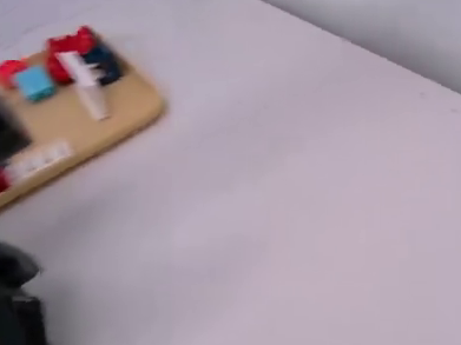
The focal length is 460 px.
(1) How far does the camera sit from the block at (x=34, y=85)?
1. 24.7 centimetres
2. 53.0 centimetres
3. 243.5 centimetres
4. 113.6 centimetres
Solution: 2
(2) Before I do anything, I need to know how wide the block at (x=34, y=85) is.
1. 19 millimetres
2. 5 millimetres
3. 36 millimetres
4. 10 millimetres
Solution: 3
